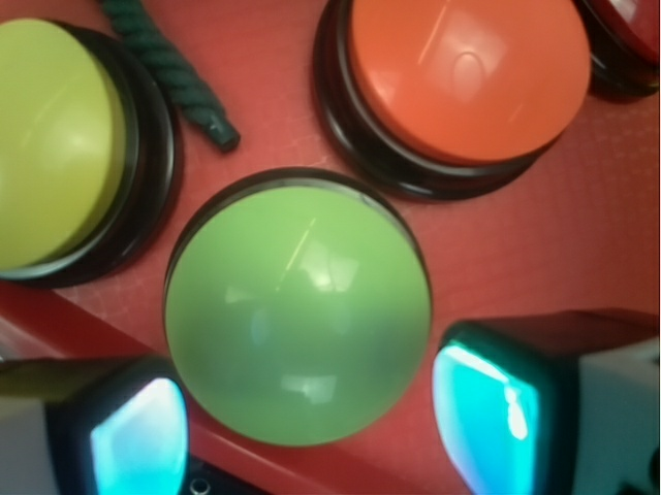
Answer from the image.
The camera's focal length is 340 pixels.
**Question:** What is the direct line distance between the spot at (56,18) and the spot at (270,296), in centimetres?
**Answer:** It's about 12.7 centimeters.

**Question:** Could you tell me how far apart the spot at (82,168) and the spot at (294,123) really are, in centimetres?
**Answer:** Best guess: 6.6 centimeters.

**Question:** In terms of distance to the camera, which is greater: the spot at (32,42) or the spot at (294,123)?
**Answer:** The farther one is the spot at (294,123).

